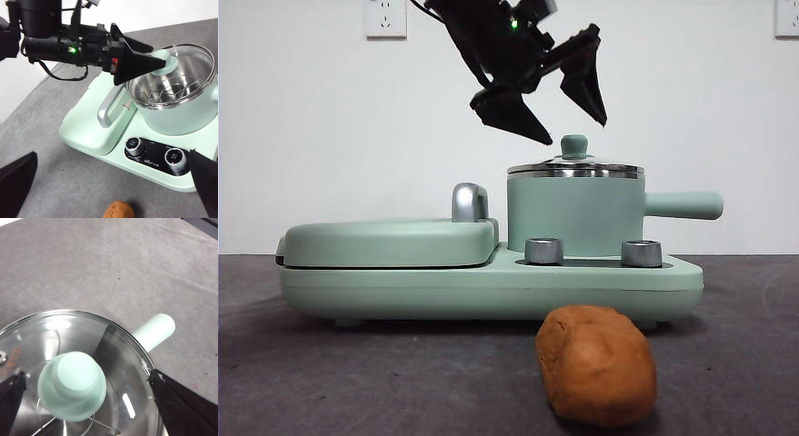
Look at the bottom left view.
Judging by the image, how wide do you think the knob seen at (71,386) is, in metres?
About 0.047 metres, judging by the image.

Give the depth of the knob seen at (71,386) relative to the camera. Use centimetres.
The camera is 12.9 centimetres from the knob seen at (71,386).

